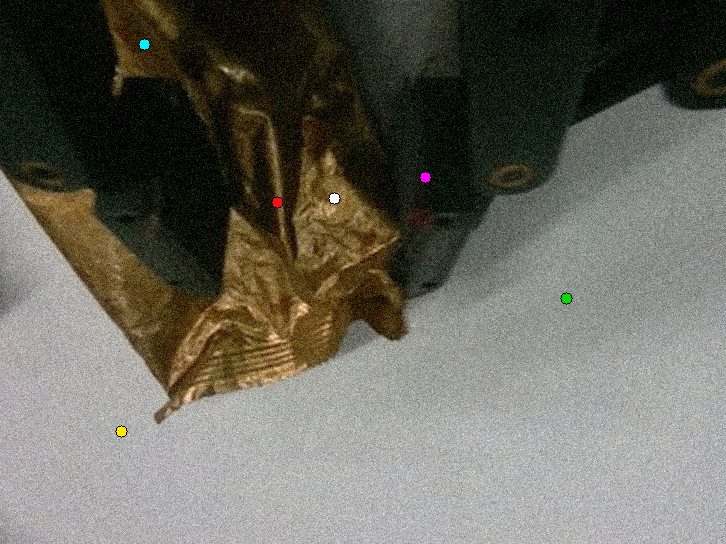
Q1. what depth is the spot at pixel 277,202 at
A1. about 3.4 inches

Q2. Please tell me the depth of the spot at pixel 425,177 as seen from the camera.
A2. about 2.8 inches

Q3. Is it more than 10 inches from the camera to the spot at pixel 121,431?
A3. nope

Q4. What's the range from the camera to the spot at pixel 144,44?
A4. about 2.9 inches

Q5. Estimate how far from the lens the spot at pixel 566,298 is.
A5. about 4.3 inches

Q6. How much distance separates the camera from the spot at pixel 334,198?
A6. about 3.3 inches

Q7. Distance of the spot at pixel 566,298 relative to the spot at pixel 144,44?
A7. about 3.7 inches

